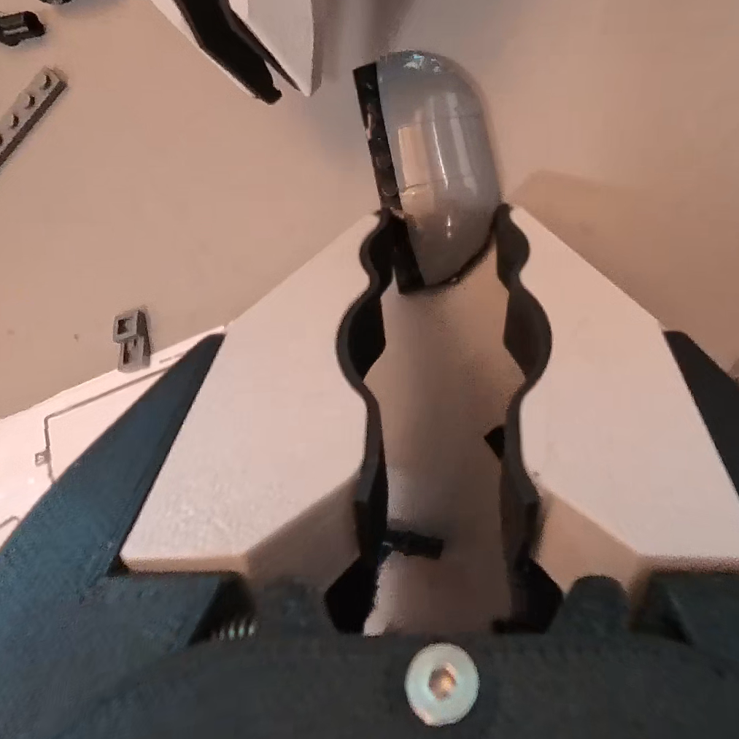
Measured point to point, the pale table seen at <732, 68> and the spot at pixel <46, 632> are 0.166 m apart.
Straight-line distance, the spot at pixel <145, 232> to the spot at pixel <618, 314>: 0.143 m.
The spot at pixel <733, 362> and the spot at pixel <295, 446> are 0.109 m apart.
